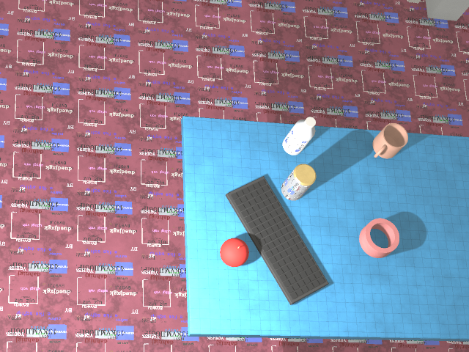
In the depth comparison of the bottle @ (299, 136) and the spot at pixel (202, 83), the closer one is the bottle @ (299, 136).
The 3D distance between the can @ (298, 182) and the bottle @ (299, 136) comes to 0.14 meters.
Comparing the spot at pixel (36, 258) with the keyboard @ (277, 240), the nearer to the camera is the keyboard @ (277, 240).
